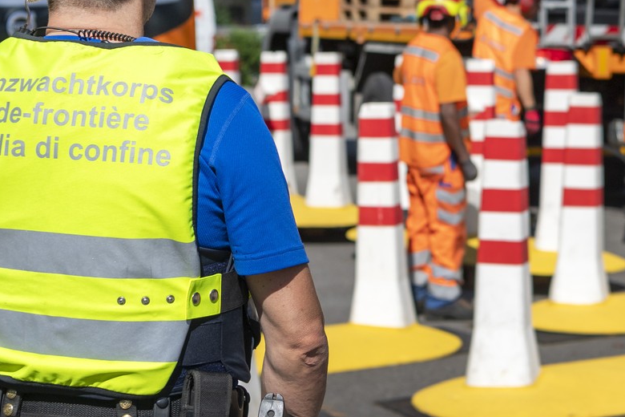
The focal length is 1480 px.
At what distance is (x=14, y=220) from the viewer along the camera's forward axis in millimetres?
2333

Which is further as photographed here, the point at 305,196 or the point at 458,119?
the point at 305,196

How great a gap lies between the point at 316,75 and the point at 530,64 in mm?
2675

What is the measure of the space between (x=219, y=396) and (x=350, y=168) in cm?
1389

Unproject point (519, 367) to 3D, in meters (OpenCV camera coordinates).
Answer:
(0.89, 0.69, 6.37)

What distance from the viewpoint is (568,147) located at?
8.42 meters

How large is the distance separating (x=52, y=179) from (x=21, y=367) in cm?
30

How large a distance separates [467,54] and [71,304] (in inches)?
528

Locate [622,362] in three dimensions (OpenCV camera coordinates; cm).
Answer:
(144, 71, 683)

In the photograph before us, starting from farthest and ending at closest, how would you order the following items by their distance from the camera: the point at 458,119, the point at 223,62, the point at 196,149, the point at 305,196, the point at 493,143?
the point at 223,62 > the point at 305,196 > the point at 458,119 > the point at 493,143 > the point at 196,149

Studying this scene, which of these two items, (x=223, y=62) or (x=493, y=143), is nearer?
(x=493, y=143)

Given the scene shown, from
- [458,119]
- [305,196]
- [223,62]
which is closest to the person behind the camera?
[458,119]

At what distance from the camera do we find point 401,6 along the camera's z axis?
15855 millimetres

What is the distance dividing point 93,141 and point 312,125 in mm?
9871

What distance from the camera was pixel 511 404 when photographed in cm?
612

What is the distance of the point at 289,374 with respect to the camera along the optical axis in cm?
244

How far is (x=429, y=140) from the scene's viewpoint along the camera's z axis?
8092 mm

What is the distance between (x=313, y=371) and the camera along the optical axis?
8.05 ft

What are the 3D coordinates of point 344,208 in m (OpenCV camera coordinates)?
(0.26, 0.00, 12.21)

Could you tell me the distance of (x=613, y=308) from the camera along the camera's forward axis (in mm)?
8229

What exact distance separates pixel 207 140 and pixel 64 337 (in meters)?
0.38

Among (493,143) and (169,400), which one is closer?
(169,400)

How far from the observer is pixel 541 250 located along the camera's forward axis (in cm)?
1016
